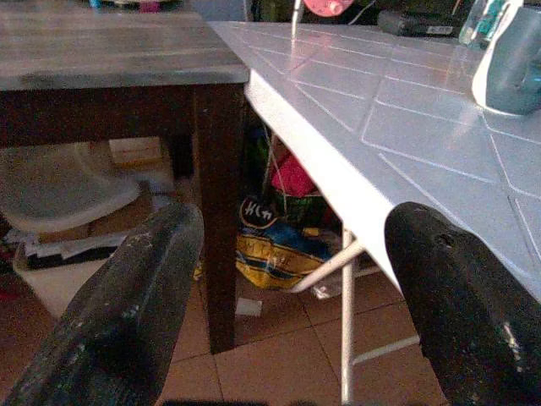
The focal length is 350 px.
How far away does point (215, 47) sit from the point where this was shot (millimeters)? 472
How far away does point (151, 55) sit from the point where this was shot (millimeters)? 422
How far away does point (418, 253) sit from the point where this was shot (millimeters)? 84
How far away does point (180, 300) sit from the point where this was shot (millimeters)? 84
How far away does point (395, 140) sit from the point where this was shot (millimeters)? 279
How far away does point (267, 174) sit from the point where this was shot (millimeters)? 1019
